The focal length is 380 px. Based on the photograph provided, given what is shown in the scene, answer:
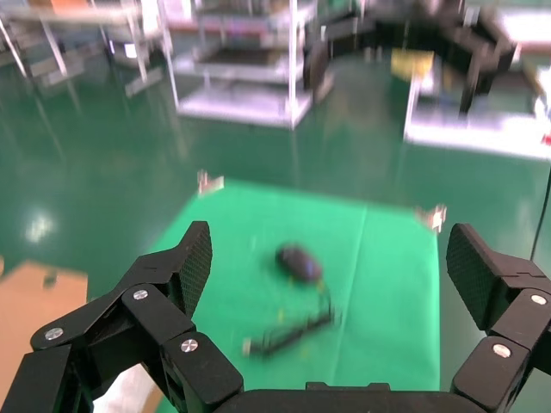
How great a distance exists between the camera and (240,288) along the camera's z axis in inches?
26.21

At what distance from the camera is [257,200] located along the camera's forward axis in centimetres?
84.4

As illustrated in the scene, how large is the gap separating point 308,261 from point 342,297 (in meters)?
0.087

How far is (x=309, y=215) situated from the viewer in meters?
0.796

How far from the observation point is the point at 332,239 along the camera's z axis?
2.427 ft

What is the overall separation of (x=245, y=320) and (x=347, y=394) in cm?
57.0

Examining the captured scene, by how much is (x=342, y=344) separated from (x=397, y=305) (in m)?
0.121

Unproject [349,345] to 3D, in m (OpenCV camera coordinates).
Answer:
(0.116, 0.215, 0.568)

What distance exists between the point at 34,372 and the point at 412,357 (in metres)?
0.562

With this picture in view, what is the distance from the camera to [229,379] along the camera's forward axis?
79mm

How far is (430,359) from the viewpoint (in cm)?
53.9

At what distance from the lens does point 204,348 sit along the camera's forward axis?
87 millimetres

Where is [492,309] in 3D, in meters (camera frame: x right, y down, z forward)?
(0.072, 0.034, 0.118)

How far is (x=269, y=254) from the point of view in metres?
0.724

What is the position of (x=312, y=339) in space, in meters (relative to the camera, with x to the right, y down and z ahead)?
(0.058, 0.209, 0.582)

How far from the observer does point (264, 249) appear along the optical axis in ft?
2.414

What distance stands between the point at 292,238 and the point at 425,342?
312mm

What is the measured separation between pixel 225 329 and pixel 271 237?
8.38 inches
